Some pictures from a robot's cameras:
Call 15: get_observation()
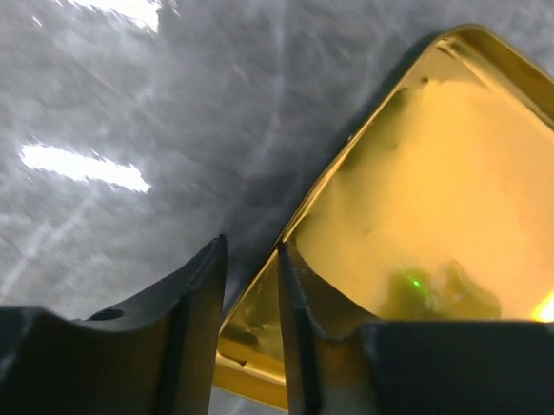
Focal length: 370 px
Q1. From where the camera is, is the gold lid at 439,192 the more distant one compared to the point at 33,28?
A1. yep

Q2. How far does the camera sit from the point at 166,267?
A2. 153 mm

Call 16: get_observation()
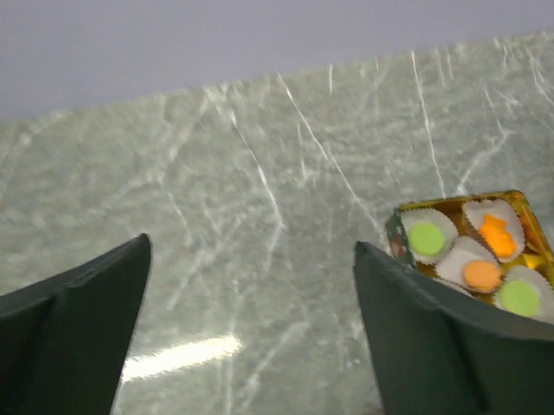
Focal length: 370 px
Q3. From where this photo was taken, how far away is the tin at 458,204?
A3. 486 mm

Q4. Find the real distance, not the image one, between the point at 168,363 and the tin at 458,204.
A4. 408 mm

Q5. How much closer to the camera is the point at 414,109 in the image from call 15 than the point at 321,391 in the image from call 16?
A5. 276 mm

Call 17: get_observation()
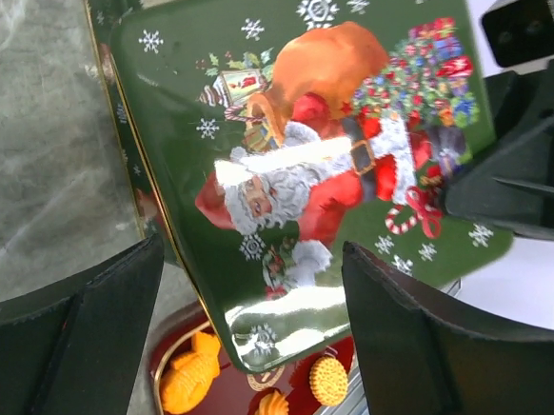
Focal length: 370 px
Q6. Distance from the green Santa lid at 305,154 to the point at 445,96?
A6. 80 mm

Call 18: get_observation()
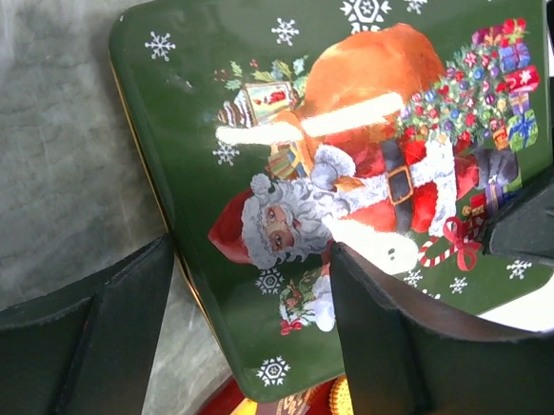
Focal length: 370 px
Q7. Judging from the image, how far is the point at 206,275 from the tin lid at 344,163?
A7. 68 mm

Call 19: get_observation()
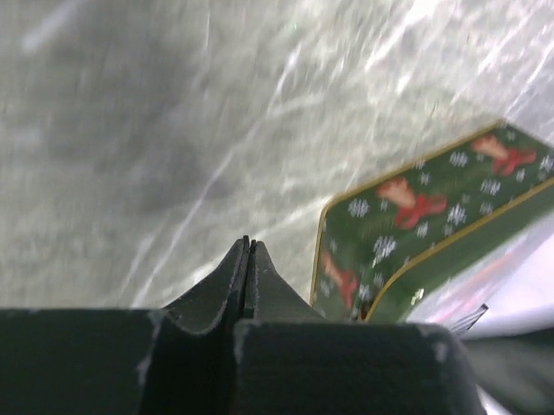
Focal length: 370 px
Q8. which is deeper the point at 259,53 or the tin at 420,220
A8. the tin at 420,220

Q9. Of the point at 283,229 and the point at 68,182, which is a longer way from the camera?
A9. the point at 283,229

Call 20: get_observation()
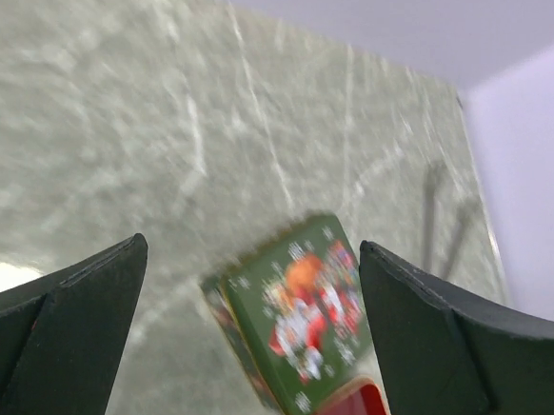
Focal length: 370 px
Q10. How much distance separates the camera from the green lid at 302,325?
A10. 392 mm

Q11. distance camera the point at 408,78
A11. 755 mm

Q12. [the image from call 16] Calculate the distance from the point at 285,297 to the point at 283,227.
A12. 92 mm

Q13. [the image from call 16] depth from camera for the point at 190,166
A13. 533 mm

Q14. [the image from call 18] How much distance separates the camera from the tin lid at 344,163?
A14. 144 mm

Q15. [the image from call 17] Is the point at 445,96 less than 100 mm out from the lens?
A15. nope

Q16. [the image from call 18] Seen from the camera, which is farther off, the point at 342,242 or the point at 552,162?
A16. the point at 552,162

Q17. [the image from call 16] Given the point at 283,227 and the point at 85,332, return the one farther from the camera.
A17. the point at 283,227

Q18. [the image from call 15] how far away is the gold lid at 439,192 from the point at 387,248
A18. 32 mm

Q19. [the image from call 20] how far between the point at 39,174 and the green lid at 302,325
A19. 300 mm

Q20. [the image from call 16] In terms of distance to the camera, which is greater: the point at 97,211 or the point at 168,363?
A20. the point at 97,211

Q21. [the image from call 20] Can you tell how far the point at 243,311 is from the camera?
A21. 357 mm

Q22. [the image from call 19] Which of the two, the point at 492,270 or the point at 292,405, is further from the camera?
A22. the point at 492,270

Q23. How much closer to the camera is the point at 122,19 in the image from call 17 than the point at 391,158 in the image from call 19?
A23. 80 mm

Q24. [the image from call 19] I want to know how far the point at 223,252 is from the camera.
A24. 193 mm

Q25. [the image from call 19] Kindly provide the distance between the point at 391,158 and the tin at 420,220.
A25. 42 mm

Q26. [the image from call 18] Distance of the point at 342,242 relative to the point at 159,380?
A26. 125 mm

